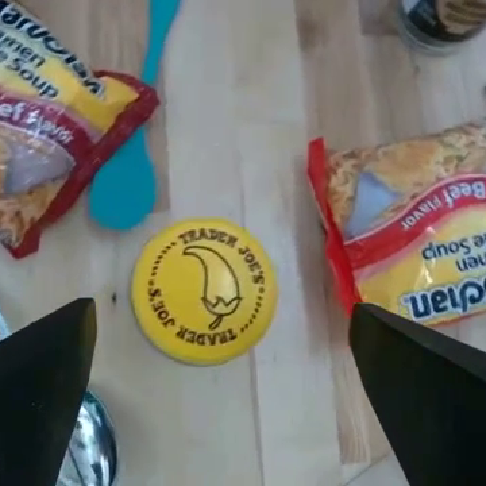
end effector aim correction toward the blue spoon @ (x=128, y=154)	left by 43 mm, up by 15 mm
axial distance tip to the blue spoon @ (x=128, y=154)	159 mm
